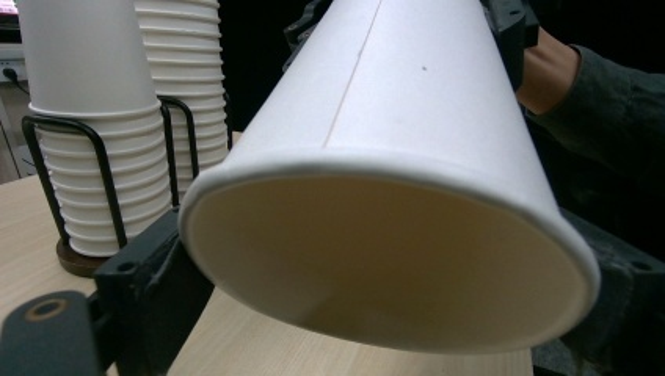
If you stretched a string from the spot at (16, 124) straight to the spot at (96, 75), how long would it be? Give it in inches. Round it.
39 inches
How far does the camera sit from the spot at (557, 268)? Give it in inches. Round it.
2 inches
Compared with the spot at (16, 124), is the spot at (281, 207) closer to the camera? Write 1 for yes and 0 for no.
1
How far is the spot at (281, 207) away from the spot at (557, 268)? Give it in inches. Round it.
2 inches
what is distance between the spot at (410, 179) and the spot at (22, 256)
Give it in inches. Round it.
14 inches
